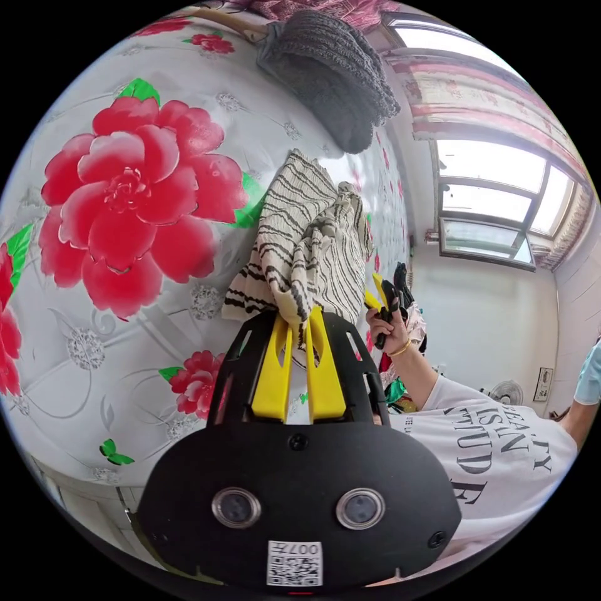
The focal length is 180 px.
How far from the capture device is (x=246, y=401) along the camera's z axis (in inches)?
2.47

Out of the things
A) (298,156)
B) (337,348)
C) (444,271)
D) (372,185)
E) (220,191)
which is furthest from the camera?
(444,271)

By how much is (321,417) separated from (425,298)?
7.557 feet

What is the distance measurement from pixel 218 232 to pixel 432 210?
2.039 meters

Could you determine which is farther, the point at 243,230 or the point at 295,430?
the point at 243,230

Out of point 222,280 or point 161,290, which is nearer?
point 161,290

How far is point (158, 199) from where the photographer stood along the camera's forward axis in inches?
3.33

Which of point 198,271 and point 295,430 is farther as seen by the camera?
point 198,271

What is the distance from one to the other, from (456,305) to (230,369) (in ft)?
7.603

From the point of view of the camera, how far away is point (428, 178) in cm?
102.3

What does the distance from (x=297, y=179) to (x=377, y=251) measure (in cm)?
44.5

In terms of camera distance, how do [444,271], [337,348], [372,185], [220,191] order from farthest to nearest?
[444,271], [372,185], [220,191], [337,348]

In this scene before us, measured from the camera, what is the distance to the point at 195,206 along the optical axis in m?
0.109

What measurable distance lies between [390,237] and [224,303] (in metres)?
0.825

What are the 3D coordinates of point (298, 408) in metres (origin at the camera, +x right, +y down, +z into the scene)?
(-0.006, 0.168, 0.264)

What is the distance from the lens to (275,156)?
15.9 centimetres

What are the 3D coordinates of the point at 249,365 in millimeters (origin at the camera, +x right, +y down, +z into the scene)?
(-24, 27, 76)

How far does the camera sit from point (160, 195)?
8.5 cm

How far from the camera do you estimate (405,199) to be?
126.4 centimetres

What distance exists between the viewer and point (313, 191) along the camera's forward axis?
0.694 feet

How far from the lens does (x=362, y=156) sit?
394 millimetres

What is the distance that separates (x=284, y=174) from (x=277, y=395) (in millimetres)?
215

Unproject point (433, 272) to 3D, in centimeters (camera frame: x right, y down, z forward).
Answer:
(159.4, -41.3, 176.5)
